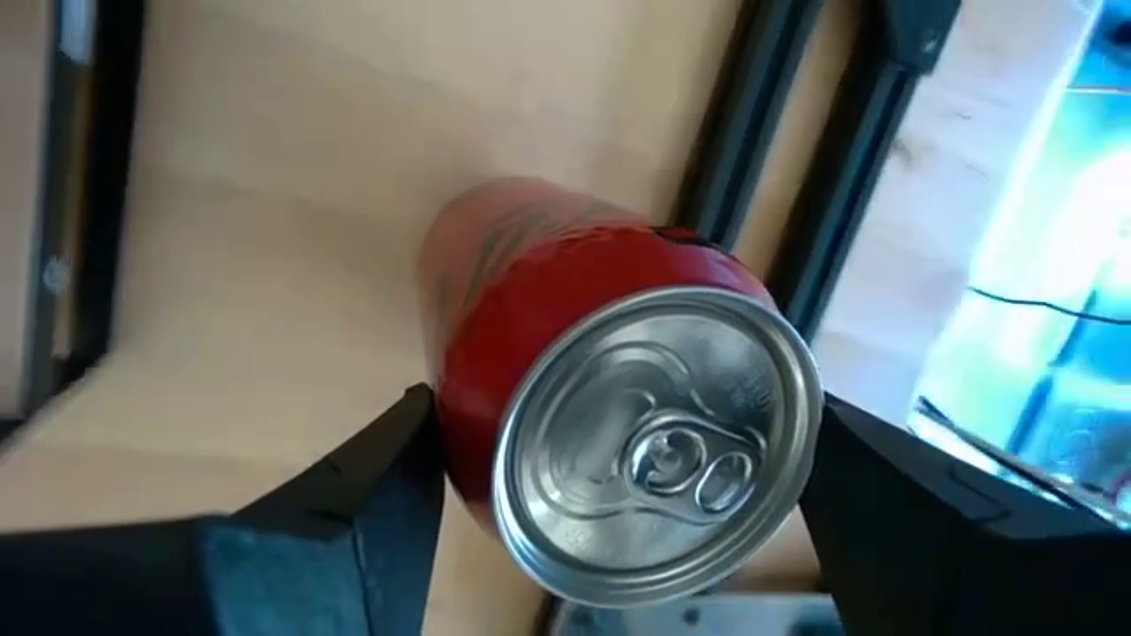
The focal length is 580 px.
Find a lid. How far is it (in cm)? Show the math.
Pixel: (654, 456)
Opposite edges: (529, 573), (781, 320)
Apparent span = √((781 − 529)² + (573 − 320)²) = 357 px
True span ≈ 5.5 cm
Distance from the camera = focal length × true span ÷ apparent span = 580 × 5.5 ÷ 357 = 8.9 cm
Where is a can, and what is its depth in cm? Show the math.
Pixel: (630, 396)
Opposite edges: (438, 415), (805, 351)
Apparent span = √((805 − 438)² + (415 − 351)²) = 373 px
True span ≈ 5.8 cm
Distance from the camera = focal length × true span ÷ apparent span = 580 × 5.8 ÷ 373 = 9.0 cm
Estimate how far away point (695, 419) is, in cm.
8.9
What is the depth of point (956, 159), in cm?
24.4
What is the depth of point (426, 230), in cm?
19.8
